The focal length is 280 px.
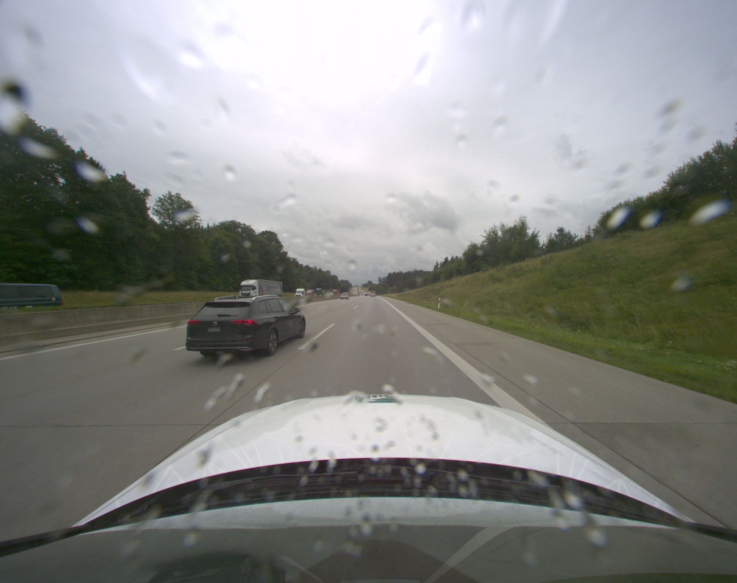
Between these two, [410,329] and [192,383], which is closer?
[192,383]

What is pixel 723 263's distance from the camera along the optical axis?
1103 cm

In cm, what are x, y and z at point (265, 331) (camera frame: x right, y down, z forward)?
(-245, 93, 623)

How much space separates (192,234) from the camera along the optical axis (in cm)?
7299

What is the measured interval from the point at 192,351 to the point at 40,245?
55.0 metres

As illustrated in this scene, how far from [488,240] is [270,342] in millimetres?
63575

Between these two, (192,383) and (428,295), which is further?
(428,295)

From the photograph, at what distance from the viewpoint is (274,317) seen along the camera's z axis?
261 inches

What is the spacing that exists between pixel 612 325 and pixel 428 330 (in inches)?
268

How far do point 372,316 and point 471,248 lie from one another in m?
53.1

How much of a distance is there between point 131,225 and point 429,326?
62703 millimetres

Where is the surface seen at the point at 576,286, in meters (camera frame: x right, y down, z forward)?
(12.57, -0.20, 17.09)

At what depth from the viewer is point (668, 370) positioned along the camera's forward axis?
16.6ft

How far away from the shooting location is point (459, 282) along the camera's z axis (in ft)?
170

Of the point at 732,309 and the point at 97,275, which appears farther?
the point at 97,275

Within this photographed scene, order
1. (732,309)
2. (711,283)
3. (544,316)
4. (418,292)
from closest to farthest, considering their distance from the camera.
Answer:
(732,309), (711,283), (544,316), (418,292)

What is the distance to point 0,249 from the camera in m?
36.2

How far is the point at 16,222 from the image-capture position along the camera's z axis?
125ft

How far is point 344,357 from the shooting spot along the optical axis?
21.2 feet

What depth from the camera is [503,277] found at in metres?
32.3

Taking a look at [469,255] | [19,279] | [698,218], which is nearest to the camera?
[698,218]

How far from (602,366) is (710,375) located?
1.52 metres

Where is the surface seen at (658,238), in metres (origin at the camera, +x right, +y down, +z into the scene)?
(19.66, -3.46, 19.02)
